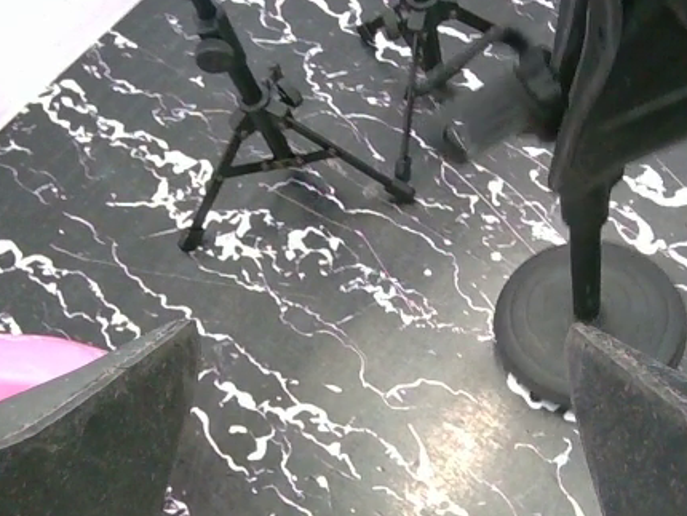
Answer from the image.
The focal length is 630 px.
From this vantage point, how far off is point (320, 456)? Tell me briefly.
15.8 inches, roughly.
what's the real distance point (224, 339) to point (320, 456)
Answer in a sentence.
They're about 4.3 inches apart.
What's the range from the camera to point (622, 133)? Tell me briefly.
Looks like 8.7 inches.
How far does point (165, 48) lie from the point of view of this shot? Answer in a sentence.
That's 23.4 inches.
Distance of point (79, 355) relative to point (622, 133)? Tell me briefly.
Just about 12.9 inches.
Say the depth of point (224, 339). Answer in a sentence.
The depth is 17.8 inches.
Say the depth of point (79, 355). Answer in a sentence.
That's 15.3 inches.
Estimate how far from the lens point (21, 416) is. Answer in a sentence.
It's roughly 3.6 inches from the lens.
